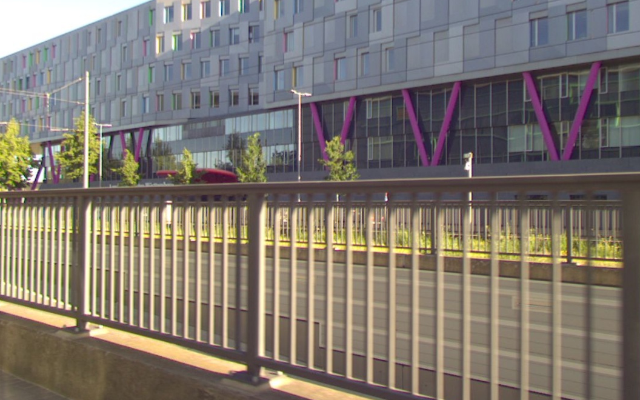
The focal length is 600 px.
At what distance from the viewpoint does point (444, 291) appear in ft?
36.2

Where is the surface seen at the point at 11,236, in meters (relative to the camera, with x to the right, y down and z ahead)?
(-2.57, 0.29, 4.95)

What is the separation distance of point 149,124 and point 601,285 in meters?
74.2

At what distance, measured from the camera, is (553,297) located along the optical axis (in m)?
9.82

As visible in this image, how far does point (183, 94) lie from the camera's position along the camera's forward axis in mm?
75908

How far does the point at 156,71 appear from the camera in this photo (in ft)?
253

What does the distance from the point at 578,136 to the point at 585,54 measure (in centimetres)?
573

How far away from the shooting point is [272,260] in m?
13.8

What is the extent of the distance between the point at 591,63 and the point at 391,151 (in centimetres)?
2138

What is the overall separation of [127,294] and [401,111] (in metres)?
41.1

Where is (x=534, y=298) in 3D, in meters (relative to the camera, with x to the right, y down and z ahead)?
(3.42, 1.52, 9.84)

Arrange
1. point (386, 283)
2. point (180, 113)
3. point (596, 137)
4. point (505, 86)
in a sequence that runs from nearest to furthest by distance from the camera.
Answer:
point (386, 283) < point (596, 137) < point (505, 86) < point (180, 113)

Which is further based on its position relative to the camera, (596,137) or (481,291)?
(596,137)

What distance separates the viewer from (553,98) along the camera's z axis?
5107cm

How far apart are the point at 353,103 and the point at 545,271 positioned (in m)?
48.6

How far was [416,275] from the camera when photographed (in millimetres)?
11414

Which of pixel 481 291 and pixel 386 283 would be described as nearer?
pixel 481 291

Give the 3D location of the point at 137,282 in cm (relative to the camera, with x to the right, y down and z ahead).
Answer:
(-524, 231, 1722)

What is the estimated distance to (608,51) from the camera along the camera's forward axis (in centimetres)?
4299

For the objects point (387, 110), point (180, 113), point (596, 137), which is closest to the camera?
point (596, 137)

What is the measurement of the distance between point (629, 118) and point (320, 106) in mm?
27594

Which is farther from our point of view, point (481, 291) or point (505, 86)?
point (505, 86)

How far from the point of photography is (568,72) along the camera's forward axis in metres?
45.7
